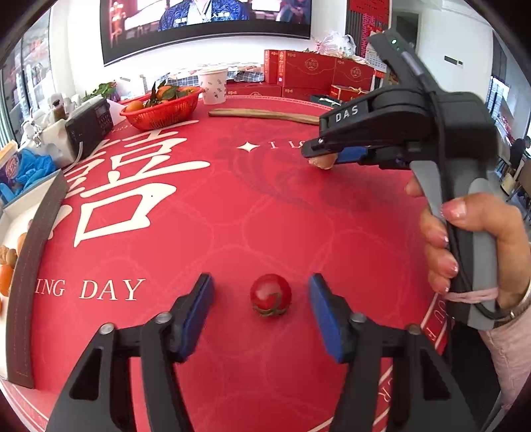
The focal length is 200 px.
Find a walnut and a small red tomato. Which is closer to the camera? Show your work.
Walnut: pixel (322, 162), depth ≈ 19.2 cm
Small red tomato: pixel (270, 295), depth ≈ 9.7 cm
Comparison: 9.7 < 19.2
Answer: small red tomato
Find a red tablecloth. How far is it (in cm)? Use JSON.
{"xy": [232, 206], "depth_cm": 17.4}
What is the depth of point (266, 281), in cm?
10.4
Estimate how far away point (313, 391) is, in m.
0.083
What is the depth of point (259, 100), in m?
0.410
